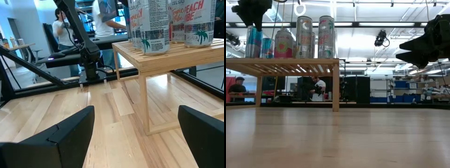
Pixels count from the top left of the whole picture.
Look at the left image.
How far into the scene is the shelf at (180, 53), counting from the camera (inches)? about 11.0 in
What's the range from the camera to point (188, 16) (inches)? about 11.4 in
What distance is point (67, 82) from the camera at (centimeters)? about 70.4 cm
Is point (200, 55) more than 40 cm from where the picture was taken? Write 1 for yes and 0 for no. 0
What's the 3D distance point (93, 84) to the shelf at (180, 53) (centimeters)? about 46.9 cm
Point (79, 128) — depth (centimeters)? about 7.9 cm
